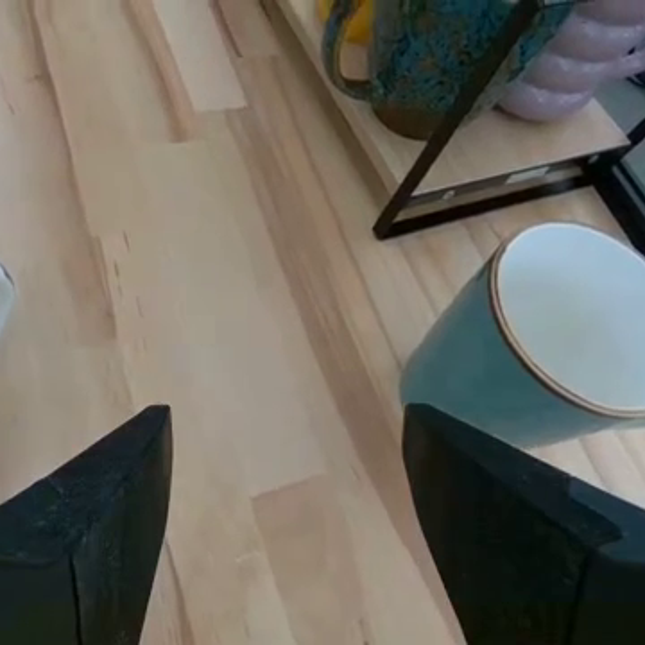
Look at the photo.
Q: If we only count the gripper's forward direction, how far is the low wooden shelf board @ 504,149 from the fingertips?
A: around 0.314 meters
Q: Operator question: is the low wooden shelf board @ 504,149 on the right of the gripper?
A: yes
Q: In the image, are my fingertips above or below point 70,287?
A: below
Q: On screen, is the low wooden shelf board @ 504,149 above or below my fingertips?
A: above
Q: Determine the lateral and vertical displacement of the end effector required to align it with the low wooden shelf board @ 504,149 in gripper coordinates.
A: right by 0.169 meters; up by 0.030 meters
